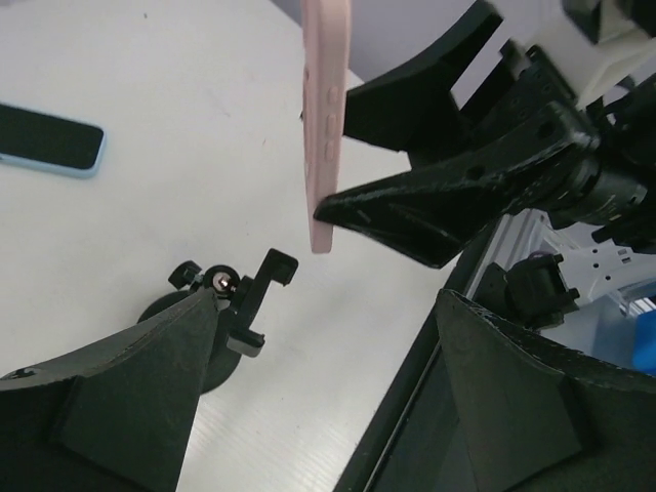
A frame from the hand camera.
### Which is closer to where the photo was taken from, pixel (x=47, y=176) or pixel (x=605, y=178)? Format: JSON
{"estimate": "pixel (x=605, y=178)"}

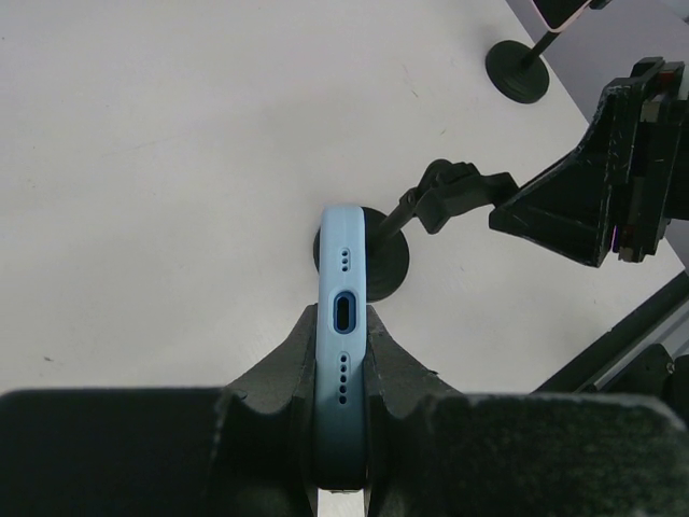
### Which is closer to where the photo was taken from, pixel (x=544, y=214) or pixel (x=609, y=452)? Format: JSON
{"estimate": "pixel (x=609, y=452)"}

